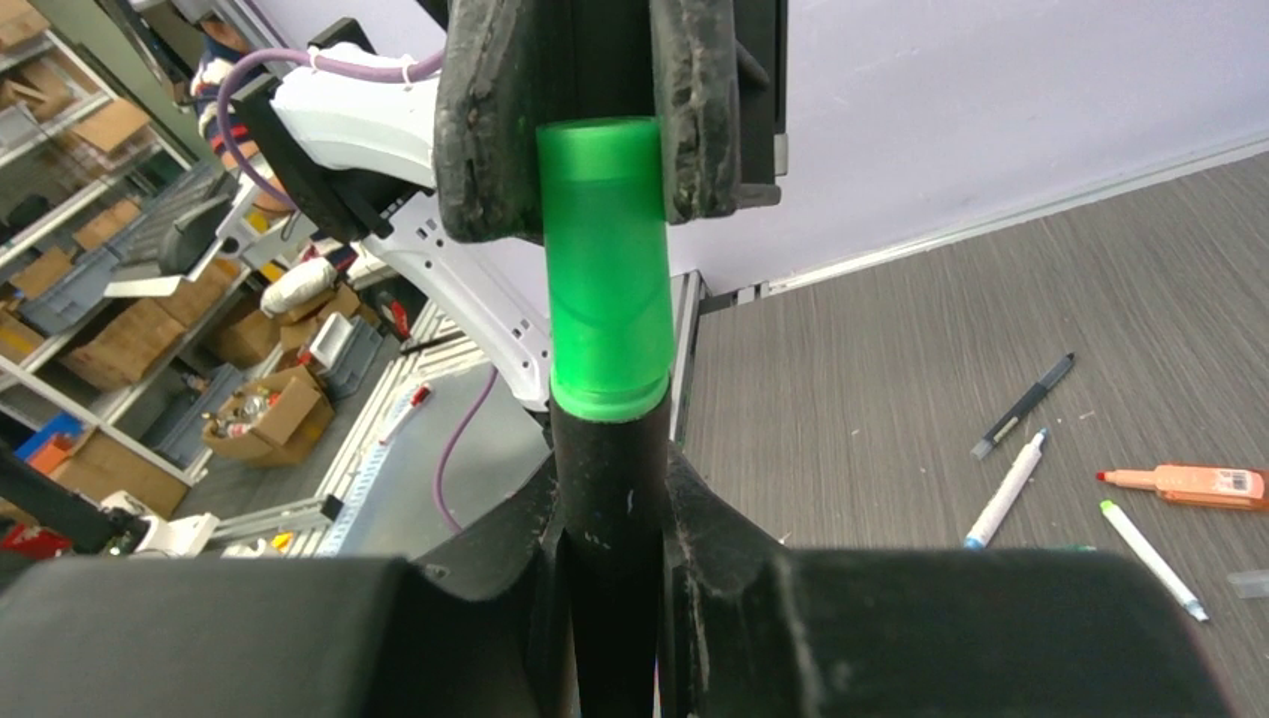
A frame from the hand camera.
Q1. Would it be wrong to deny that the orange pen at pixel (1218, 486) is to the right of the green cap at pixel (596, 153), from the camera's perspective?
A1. yes

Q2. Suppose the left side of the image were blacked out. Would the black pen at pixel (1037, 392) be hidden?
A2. no

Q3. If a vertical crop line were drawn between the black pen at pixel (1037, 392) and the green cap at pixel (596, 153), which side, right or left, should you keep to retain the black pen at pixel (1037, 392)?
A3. right

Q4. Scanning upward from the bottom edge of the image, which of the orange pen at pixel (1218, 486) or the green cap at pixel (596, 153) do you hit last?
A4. the green cap

